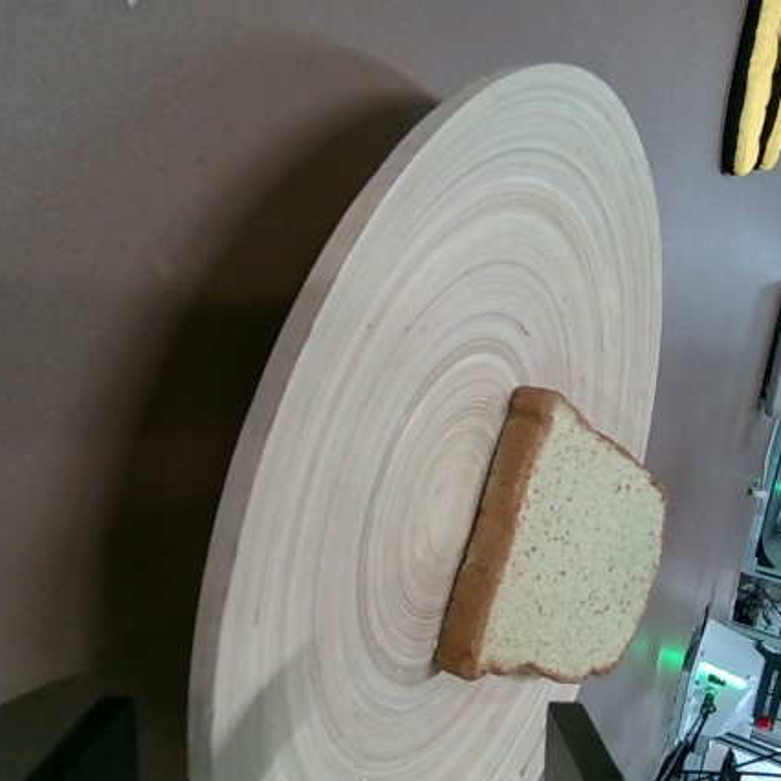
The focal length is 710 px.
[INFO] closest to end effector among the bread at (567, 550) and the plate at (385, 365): the plate
